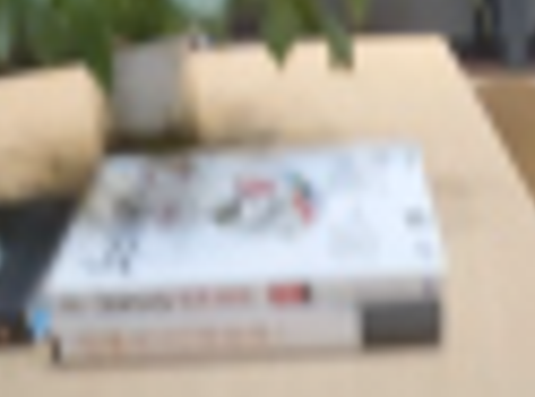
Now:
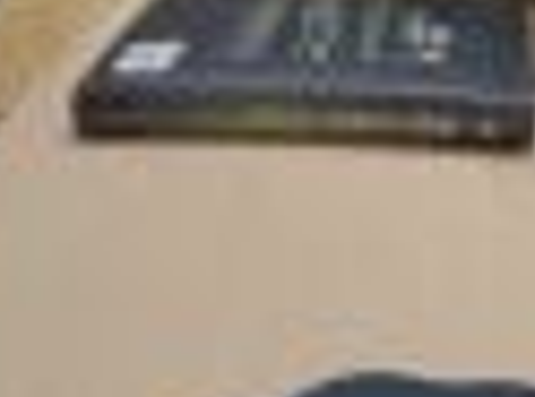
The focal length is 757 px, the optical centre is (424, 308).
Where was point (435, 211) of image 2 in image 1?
out of view
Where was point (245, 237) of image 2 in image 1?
out of view
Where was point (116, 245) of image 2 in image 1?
out of view
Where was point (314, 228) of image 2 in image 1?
out of view
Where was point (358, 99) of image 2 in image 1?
out of view
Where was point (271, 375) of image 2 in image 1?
out of view
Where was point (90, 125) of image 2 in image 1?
out of view
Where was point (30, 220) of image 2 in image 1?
out of view
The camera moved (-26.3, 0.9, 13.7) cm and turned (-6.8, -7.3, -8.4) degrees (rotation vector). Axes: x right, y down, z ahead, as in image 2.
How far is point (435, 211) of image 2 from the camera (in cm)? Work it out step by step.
In image 1: out of view, so can't triangulate
Depth by eye ≈ 34.2 cm
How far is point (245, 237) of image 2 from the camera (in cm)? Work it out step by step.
In image 1: out of view, so can't triangulate
Depth by eye ≈ 32.3 cm
